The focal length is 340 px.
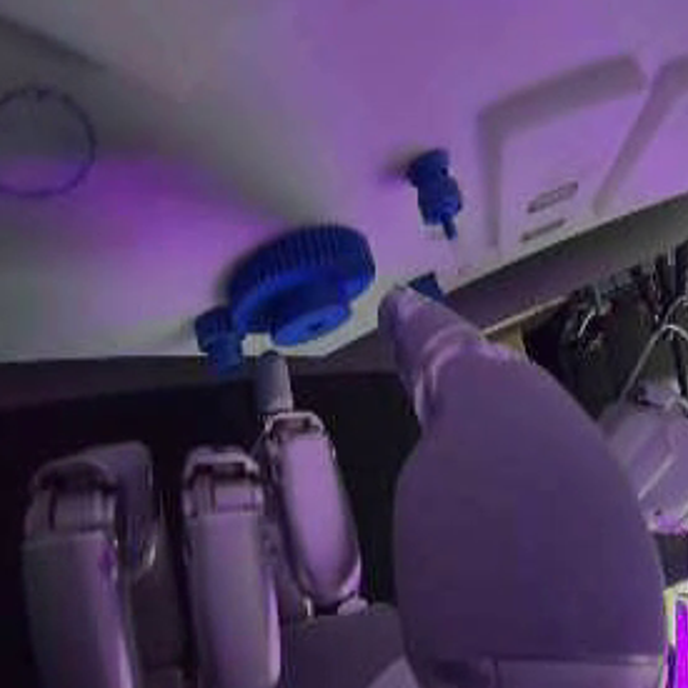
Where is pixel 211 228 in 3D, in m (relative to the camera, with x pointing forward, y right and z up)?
(0.094, -0.038, 0.028)

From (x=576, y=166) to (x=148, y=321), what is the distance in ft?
0.594

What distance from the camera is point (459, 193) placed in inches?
3.79

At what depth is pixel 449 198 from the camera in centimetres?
9.5

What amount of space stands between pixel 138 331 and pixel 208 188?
7.3 cm

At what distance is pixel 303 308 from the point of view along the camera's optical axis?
12.1 cm

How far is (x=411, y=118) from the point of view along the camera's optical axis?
81 millimetres

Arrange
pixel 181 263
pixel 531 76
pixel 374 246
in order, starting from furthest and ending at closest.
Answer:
pixel 374 246, pixel 181 263, pixel 531 76

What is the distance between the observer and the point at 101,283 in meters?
0.089

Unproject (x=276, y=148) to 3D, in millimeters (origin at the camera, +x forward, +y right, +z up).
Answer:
(77, -16, 38)

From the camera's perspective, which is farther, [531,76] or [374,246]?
[374,246]

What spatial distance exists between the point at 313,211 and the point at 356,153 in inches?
0.95

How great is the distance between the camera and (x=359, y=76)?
0.065 meters

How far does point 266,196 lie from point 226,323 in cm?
6.1

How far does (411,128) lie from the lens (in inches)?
3.35

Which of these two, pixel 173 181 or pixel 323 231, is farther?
pixel 323 231

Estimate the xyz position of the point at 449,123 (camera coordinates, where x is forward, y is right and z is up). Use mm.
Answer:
(86, 28, 50)

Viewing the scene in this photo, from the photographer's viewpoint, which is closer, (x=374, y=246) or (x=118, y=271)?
(x=118, y=271)

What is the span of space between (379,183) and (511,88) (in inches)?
1.81

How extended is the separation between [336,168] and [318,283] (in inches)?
1.53

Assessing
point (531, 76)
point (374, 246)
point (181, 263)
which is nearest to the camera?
point (531, 76)

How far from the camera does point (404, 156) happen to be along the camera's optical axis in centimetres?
9.5

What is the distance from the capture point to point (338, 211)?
11.2 centimetres
